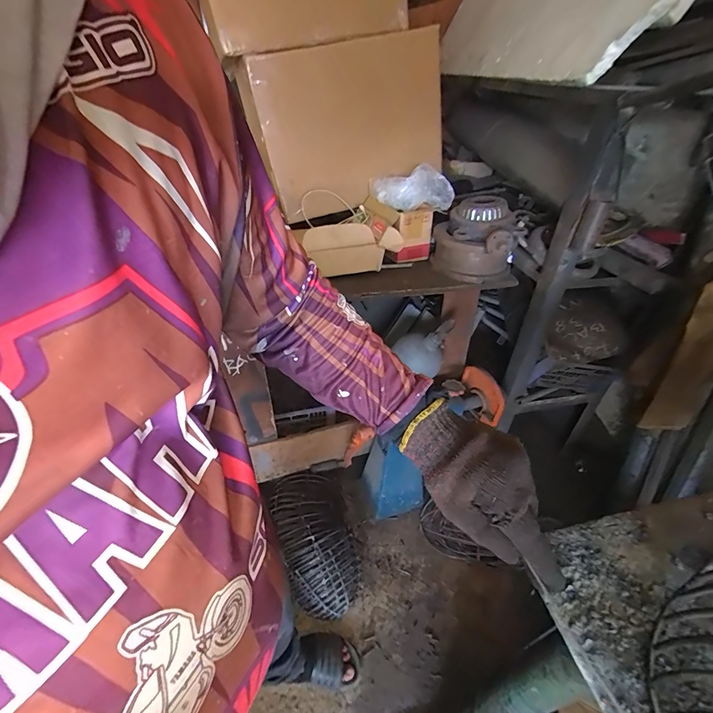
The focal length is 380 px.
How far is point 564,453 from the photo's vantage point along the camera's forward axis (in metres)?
1.49

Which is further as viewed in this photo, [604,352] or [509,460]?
[604,352]

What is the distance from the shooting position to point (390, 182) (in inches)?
43.35

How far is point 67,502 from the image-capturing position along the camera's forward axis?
178mm

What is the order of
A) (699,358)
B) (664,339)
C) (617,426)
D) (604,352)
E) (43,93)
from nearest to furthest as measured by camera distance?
(43,93)
(699,358)
(664,339)
(604,352)
(617,426)

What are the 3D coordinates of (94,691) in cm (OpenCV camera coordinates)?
(-11.7, 15.0, 16.9)

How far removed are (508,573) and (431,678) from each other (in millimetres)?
350

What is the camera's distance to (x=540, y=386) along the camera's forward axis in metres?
1.23

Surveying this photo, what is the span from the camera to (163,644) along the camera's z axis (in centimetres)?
18.9

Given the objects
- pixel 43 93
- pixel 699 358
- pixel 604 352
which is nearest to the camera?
pixel 43 93

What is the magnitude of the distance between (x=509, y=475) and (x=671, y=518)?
176 millimetres

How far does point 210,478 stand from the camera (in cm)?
24.0

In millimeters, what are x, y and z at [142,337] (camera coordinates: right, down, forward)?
(-97, -9, 171)

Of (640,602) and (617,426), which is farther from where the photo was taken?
(617,426)

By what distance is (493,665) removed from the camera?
0.96 meters

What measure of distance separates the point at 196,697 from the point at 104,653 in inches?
2.44

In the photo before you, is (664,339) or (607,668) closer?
(607,668)

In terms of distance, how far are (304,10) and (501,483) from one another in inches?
54.99

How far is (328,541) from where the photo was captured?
1094 mm

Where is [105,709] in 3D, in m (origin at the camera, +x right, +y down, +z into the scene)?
(-0.113, 0.159, 0.171)

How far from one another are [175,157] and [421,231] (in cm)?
99.0

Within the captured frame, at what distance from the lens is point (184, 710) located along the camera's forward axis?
197 millimetres

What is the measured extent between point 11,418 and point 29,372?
0.02 m
